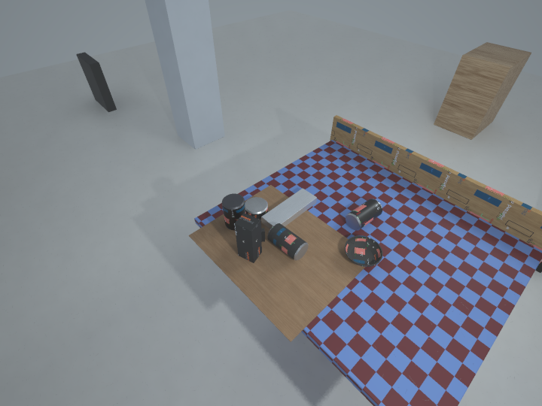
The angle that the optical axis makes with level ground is 44 deg.
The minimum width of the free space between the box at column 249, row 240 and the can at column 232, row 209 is 0.069 m.
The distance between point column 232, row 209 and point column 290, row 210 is 0.215 m.
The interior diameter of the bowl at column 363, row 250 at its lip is 0.109 m.
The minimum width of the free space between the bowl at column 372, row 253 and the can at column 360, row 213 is 0.036 m.
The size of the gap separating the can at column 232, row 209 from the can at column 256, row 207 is 0.011 m.
